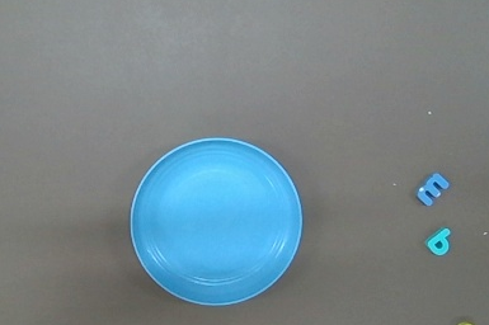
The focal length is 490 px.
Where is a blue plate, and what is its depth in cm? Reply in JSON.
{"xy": [216, 215], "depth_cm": 58.3}
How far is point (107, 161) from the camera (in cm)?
58.1
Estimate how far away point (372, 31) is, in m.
0.563
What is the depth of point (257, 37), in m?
0.563
